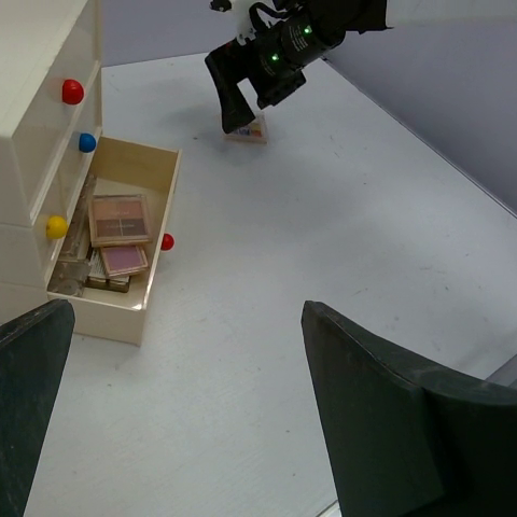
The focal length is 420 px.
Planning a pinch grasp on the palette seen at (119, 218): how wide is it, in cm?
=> 6.4 cm
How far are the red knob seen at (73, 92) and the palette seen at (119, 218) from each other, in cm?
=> 16.9 cm
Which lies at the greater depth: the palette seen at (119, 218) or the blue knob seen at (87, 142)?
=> The palette
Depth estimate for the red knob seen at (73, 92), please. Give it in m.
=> 0.329 m
